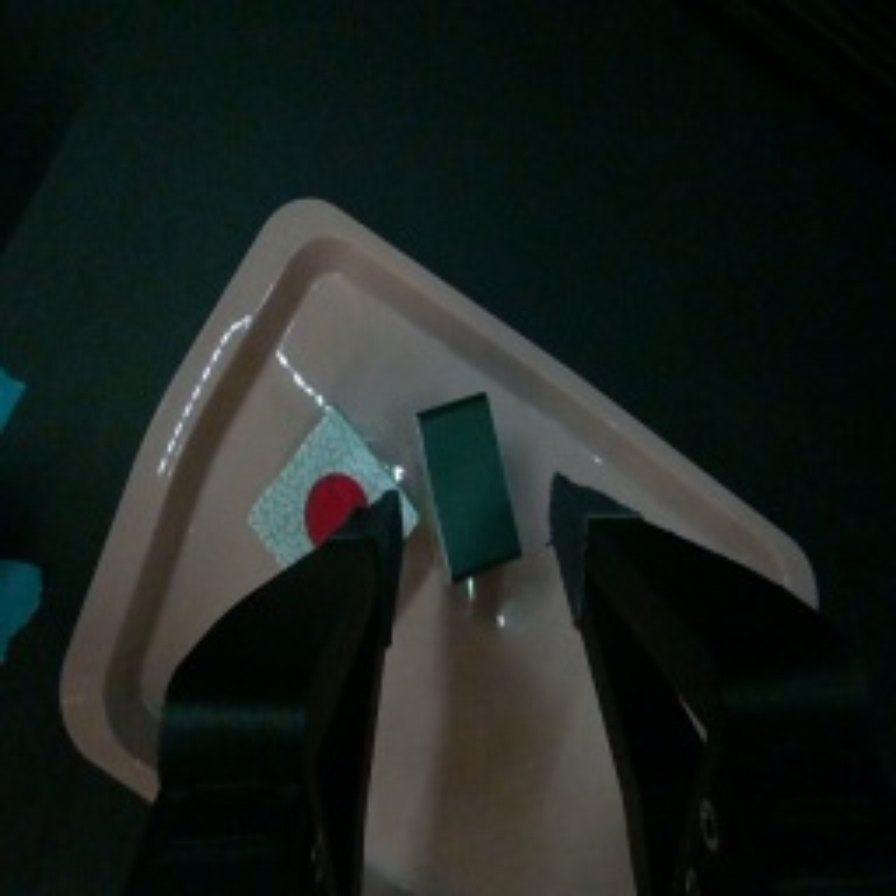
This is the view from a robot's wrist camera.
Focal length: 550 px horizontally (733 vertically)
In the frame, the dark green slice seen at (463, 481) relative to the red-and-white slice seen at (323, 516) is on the right.
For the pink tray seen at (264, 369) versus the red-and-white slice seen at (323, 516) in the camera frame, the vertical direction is up.
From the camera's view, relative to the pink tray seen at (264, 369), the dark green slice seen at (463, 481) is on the right.
